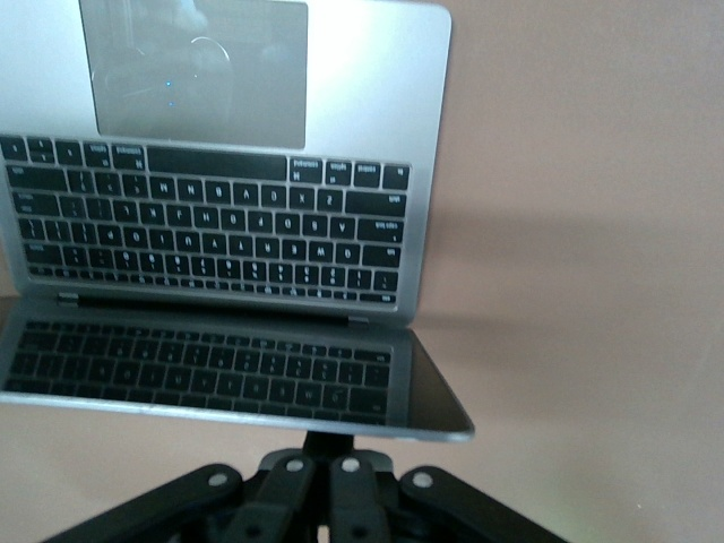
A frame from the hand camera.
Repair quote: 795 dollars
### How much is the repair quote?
795 dollars

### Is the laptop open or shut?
Open

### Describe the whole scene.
A silver laptop with black keys appears upside down on a plain beige-pink surface, with its keyboard reflected in the dark, glossy screen. The black gripper reaches in from the bottom edge, close to the screen's edge. Soft shadows fall across the bare surface on the right.

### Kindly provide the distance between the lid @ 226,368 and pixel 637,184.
11.4 inches.

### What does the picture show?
The picture shows a silver laptop on a plain beige-pink surface, with a black gripper in front of it.

